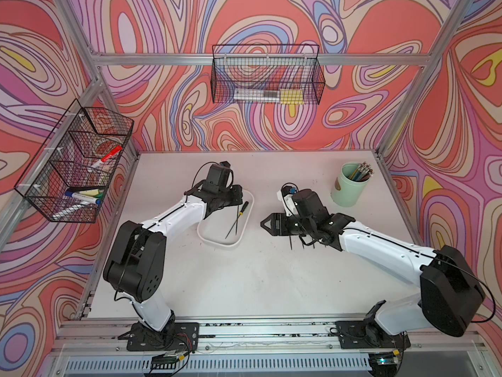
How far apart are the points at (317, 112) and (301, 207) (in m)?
0.60
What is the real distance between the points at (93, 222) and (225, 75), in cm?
67.5
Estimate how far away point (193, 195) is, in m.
0.66
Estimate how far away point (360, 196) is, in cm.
102.4
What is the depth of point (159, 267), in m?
0.48
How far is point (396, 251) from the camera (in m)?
0.50
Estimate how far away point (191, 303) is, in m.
0.86
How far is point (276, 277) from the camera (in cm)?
86.3
